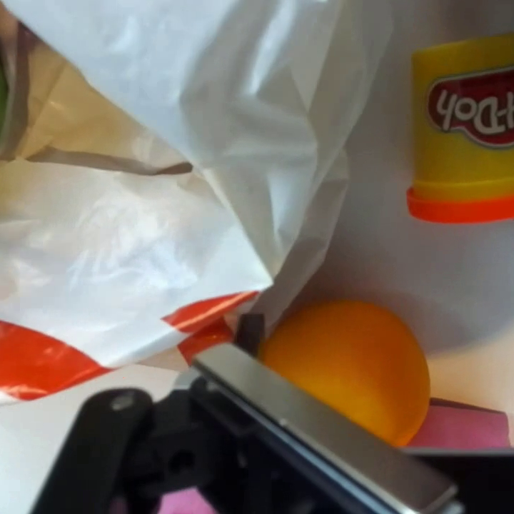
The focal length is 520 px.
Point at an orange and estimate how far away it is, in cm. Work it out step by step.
Location: (342, 348)
Opposite edges: (292, 316), (428, 403)
Apparent size = √((428 − 292)² + (403 − 316)²) = 161 px
Physical size ≈ 6.9 cm
Distance from the camera = focal length × physical size / apparent size = 520 × 6.9 / 161 = 22.3 cm
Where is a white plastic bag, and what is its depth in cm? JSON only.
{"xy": [37, 279], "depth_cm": 17.6}
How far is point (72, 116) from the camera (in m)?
0.192
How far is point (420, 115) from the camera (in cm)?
17.6
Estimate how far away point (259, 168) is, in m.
0.135
